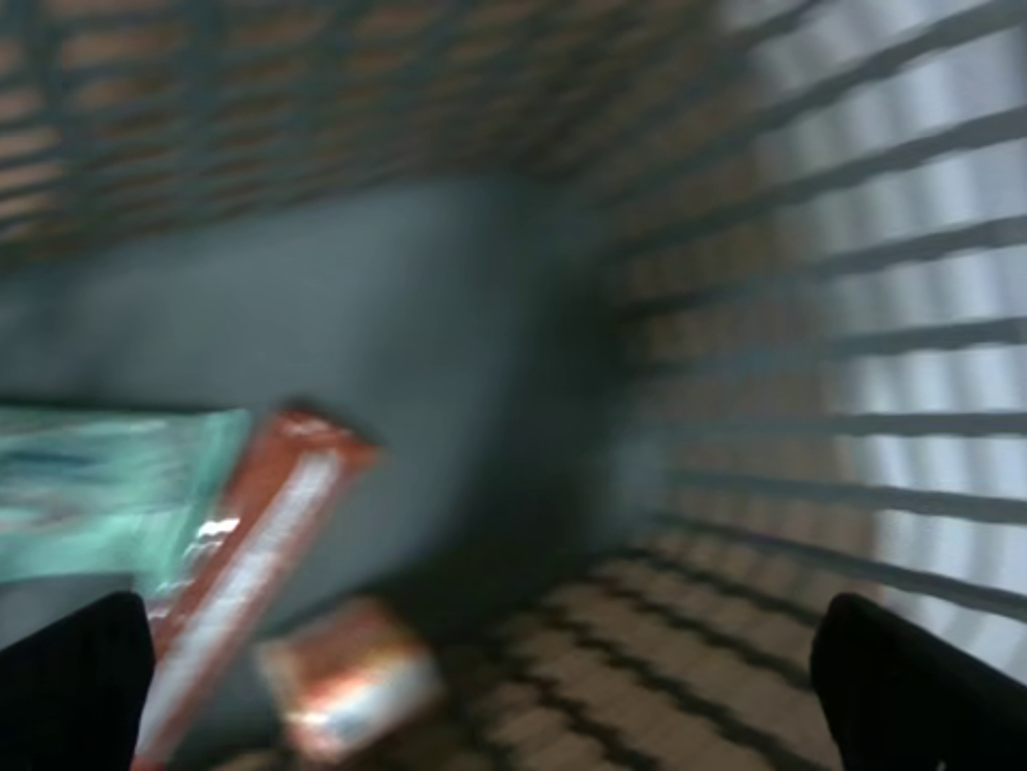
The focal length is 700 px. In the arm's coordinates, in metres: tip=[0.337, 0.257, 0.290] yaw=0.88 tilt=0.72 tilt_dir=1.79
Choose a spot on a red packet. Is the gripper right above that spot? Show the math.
Red packet: at (304, 459)
Spot straight below the gripper: (204, 499)
Offset right in the image ≈ 0.047 m
Offset up in the image ≈ 0.020 m
Image right, in the arm's axes = (cos(yaw), sin(yaw)) = (cos(0.88), sin(0.88)) = (0.637, 0.771)
Image up, in the arm's axes = (-sin(yaw), cos(yaw)) = (-0.771, 0.637)
Move = offset right × image right + offset up × image up = 0.047 × (0.637, 0.771) + 0.020 × (-0.771, 0.637) = (0.015, 0.049) m
Goal = tip + move = (0.337, 0.257) + (0.015, 0.049) = (0.352, 0.306) m
Length of the move = √(0.015² + 0.049²) = 0.051 m
Lined up (within 0.02 m)? 0.051 ≥ 0.02, so no
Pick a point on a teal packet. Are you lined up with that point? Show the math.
Teal packet: at (28, 493)
Spot straight below the gripper: (204, 499)
Offset right in the image ≈ -0.072 m
Offset up in the image ≈ 0.004 m
Image right, in the arm's axes = (cos(yaw), sin(yaw)) = (cos(0.88), sin(0.88)) = (0.637, 0.771)
Image up, in the arm's axes = (-sin(yaw), cos(yaw)) = (-0.771, 0.637)
Move = offset right × image right + offset up × image up = -0.072 × (0.637, 0.771) + 0.004 × (-0.771, 0.637) = (-0.049, -0.053) m
Goal = tip + move = (0.337, 0.257) + (-0.049, -0.053) = (0.288, 0.204) m
Length of the move = √((-0.049)² + (-0.053)²) = 0.072 m
Lined up (within 0.02 m)? 0.072 ≥ 0.02, so no
